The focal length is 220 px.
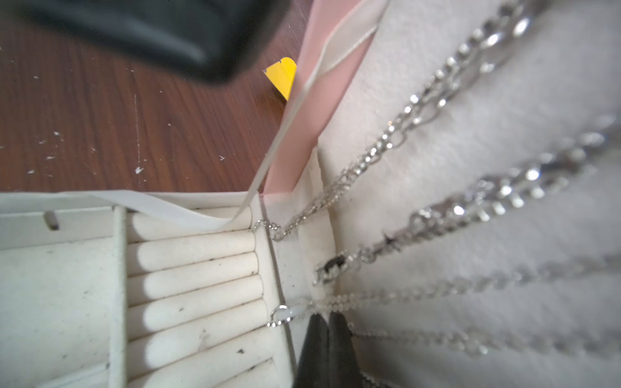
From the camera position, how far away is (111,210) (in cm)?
9.5

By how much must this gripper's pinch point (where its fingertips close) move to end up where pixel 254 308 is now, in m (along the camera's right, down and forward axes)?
(-0.035, 0.008, 0.025)

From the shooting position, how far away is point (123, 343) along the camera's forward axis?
0.284 feet

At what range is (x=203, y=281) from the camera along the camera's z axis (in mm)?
111

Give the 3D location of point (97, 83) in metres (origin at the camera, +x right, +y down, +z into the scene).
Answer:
(-0.206, -0.099, 0.205)

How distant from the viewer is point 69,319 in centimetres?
8.4

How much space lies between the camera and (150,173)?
0.194 metres

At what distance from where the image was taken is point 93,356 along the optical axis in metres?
0.084

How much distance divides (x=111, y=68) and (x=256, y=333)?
27.6cm

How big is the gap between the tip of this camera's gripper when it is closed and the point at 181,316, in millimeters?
64

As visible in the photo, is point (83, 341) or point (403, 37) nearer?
point (403, 37)

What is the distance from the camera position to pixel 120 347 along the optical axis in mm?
86

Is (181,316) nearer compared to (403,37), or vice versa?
(403,37)

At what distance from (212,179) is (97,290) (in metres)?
0.143

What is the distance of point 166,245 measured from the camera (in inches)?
4.10

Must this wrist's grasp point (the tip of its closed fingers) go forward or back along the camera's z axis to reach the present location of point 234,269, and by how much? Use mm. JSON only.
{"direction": "forward", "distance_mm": 26}

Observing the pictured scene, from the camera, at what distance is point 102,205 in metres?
0.092

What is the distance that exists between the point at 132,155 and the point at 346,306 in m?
0.217

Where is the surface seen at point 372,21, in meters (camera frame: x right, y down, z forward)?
(0.017, -0.048, 0.064)

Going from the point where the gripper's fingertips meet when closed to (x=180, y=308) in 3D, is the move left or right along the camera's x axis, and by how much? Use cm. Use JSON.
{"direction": "left", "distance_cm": 6.4}

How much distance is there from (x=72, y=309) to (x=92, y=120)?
0.579ft

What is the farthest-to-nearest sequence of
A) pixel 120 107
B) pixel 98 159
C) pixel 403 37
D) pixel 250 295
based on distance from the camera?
pixel 120 107 → pixel 98 159 → pixel 250 295 → pixel 403 37

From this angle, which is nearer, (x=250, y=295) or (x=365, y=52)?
(x=365, y=52)

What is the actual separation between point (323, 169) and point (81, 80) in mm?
254

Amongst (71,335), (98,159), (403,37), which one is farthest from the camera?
(98,159)

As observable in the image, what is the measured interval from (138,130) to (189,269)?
17.0 cm

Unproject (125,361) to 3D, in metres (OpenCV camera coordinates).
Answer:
(-0.076, 0.062, 0.087)
